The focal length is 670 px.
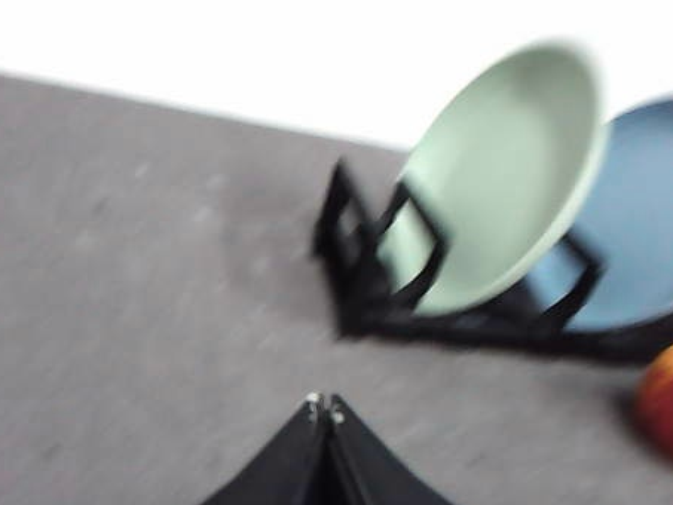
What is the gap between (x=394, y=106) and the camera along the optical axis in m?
0.81

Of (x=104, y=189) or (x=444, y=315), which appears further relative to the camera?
(x=104, y=189)

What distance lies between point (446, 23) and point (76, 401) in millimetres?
607

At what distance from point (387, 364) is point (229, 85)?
439mm

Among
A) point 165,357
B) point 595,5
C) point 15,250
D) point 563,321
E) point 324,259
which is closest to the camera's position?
point 165,357

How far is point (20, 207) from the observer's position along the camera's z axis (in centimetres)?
48.5

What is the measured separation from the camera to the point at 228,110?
76.7cm

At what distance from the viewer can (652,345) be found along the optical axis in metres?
0.51

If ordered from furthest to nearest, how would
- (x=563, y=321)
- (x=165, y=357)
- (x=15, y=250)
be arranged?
(x=563, y=321) → (x=15, y=250) → (x=165, y=357)

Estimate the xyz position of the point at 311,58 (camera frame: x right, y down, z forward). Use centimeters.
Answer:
(-2.8, -21.5, 76.0)

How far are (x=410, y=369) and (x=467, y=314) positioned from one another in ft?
0.26

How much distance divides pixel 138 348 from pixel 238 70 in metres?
0.45

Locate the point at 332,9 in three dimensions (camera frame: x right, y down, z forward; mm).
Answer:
(-5, -260, 737)

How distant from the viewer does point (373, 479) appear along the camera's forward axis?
0.09 meters

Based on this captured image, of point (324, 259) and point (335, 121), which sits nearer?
point (324, 259)

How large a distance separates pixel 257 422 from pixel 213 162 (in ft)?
1.18

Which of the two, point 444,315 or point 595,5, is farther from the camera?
point 595,5

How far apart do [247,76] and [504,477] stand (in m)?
0.54

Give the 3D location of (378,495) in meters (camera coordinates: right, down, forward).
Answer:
(0.006, 0.032, 0.089)

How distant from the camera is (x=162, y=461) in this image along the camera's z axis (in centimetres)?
31.3

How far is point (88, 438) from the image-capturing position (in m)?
0.31

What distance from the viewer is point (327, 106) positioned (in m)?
0.79

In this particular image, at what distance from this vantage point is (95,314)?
15.70 inches
